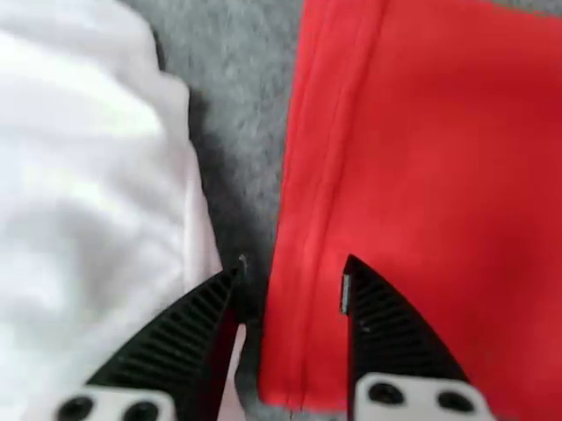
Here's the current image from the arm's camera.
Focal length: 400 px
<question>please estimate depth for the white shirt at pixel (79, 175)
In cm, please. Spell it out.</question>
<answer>thirteen centimetres</answer>
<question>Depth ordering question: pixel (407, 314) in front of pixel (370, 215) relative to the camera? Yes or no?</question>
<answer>yes</answer>
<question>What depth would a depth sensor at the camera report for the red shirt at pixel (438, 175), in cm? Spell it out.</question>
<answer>fifteen centimetres</answer>
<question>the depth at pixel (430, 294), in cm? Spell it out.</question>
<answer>fifteen centimetres</answer>
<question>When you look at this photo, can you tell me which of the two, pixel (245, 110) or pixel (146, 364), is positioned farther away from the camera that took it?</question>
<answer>pixel (245, 110)</answer>
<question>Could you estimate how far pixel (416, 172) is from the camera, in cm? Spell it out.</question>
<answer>fifteen centimetres</answer>
